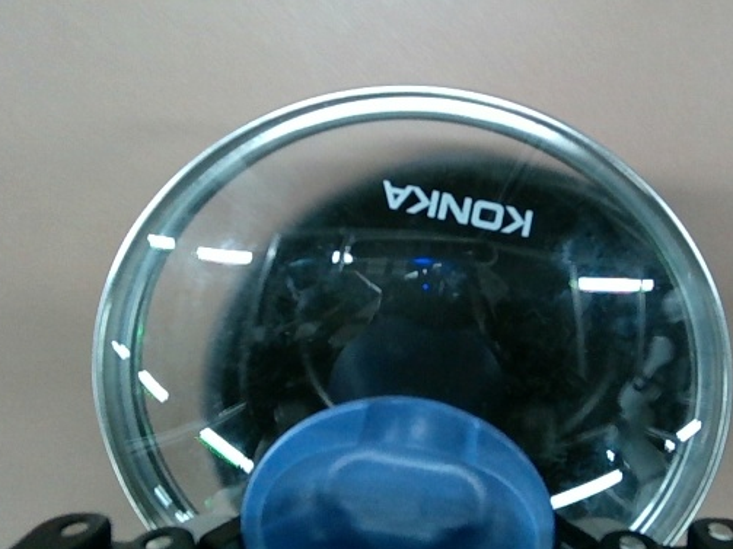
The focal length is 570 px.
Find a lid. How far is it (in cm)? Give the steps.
Location: (433, 243)
Edges: (102, 300), (723, 320)
Size in the image = √((723 − 102)² + (320 − 300)²) = 621 px
Physical size ≈ 19.4 cm
Depth = focal length × physical size / size in the image = 570 × 19.4 / 621 = 17.8 cm
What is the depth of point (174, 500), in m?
0.178
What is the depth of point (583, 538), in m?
0.117
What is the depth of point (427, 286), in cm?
18.5
